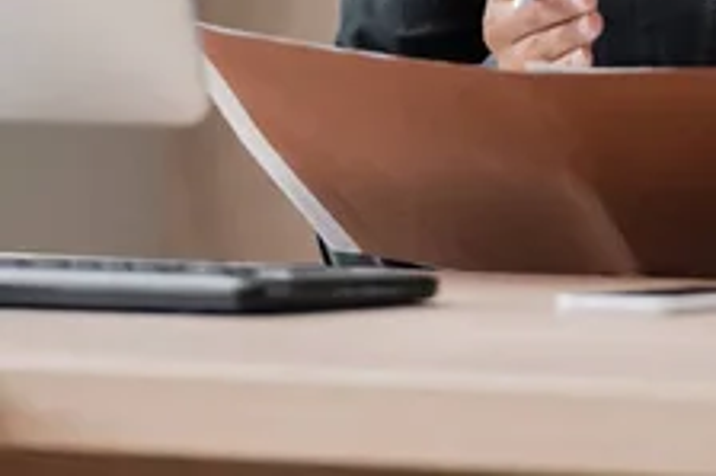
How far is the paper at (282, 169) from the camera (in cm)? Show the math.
Endpoints: (204, 63), (355, 255)
True span ≈ 12.3 cm
Span in the image = √((355 - 204)² + (255 - 63)²) = 244 px
Focal length ≈ 6400 px
Depth = focal length × true span / span in the image = 6400 × 12.3 / 244 = 322.6 cm
